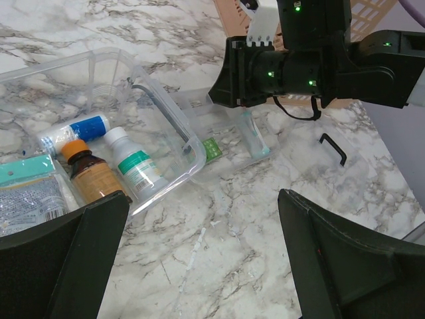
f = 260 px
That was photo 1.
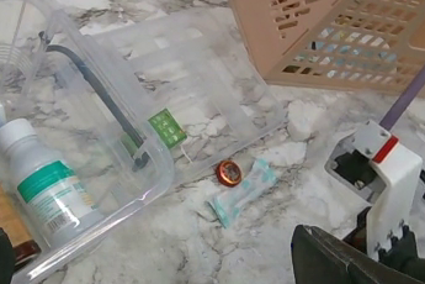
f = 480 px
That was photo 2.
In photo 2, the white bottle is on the left.
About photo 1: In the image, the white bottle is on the left.
